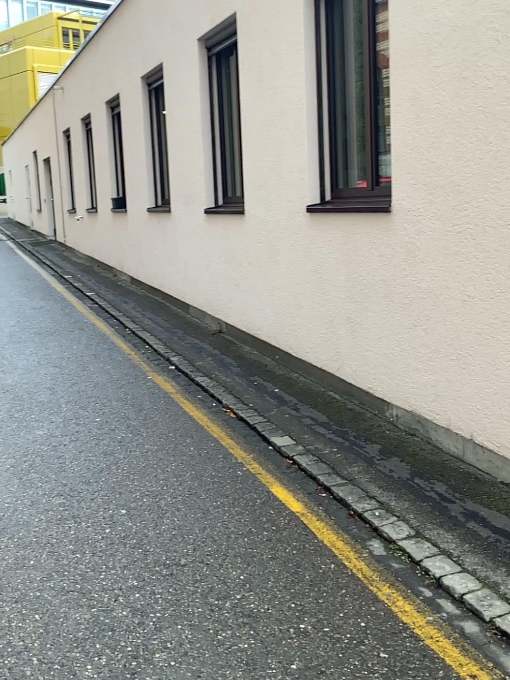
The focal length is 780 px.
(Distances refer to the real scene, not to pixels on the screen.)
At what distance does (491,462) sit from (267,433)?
146 centimetres

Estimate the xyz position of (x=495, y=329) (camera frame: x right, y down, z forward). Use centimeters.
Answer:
(119, -5, 388)

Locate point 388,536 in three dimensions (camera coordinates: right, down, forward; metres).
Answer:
(0.59, 0.87, 3.55)

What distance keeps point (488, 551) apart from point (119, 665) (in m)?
1.59

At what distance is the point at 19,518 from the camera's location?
3.70 meters

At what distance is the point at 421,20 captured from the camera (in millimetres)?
4119

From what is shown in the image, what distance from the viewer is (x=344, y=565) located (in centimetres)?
331

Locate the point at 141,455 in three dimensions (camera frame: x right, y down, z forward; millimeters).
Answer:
(-651, 658, 4566)

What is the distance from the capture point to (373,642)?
276 cm

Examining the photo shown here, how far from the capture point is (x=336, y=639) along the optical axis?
2.79m

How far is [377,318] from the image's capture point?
4.95m

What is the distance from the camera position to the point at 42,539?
3.50 metres

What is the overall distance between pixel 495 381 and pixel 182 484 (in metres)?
1.69

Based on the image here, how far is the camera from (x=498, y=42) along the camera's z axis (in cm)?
354

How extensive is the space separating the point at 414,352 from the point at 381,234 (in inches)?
30.4

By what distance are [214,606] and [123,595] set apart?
1.18 ft

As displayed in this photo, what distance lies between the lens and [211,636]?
2.81m

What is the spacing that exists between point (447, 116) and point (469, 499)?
1.93 metres
